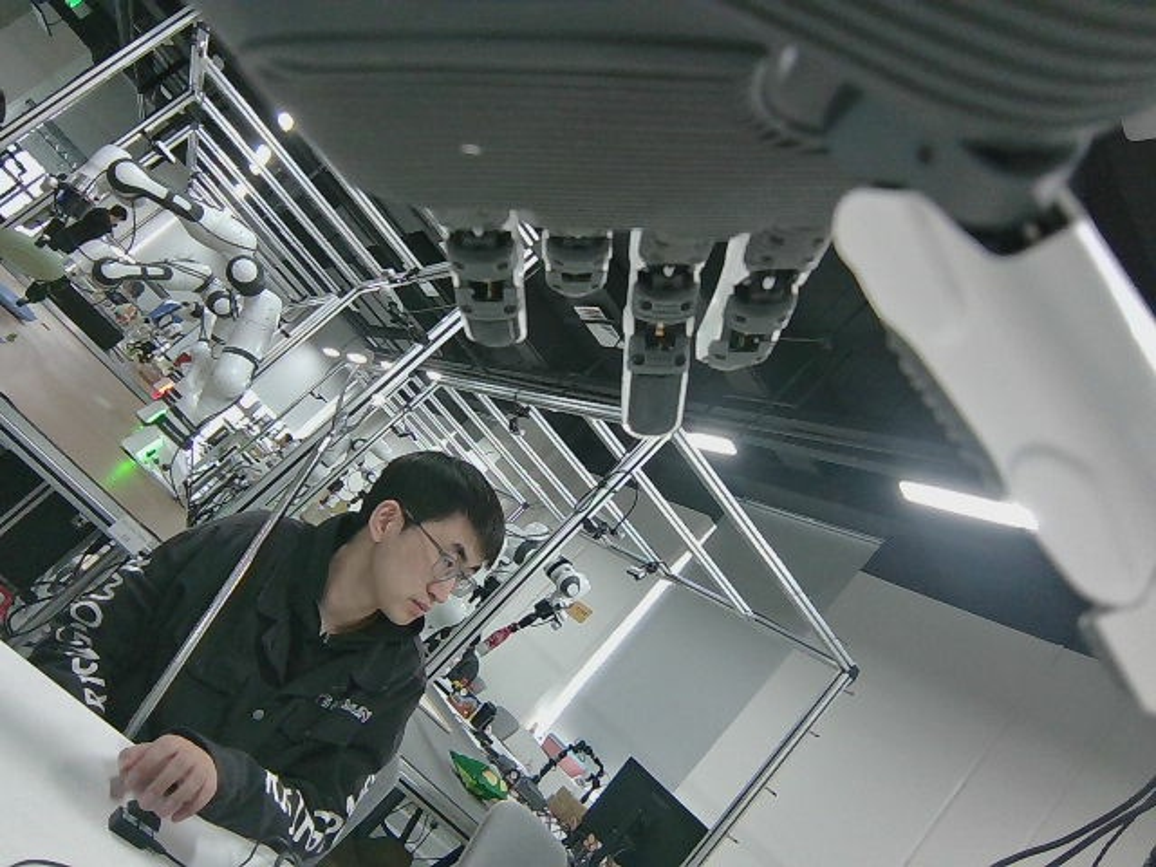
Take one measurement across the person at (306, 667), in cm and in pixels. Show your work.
Physical span: about 45.0 cm
Edge pixels: (235, 515), (362, 786)
Span in the image = sqrt((362 - 235)^2 + (786 - 515)^2) = 299 px
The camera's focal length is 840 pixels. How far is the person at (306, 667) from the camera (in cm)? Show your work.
Distance = focal length * physical span / span in the image = 840 * 45.0 / 299 = 126.4 cm
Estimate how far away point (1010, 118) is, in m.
0.069
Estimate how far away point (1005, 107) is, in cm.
6.9
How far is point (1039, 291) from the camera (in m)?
0.075
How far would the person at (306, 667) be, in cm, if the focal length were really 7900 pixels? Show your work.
Distance = focal length * physical span / span in the image = 7900 * 45.0 / 299 = 1189.0 cm
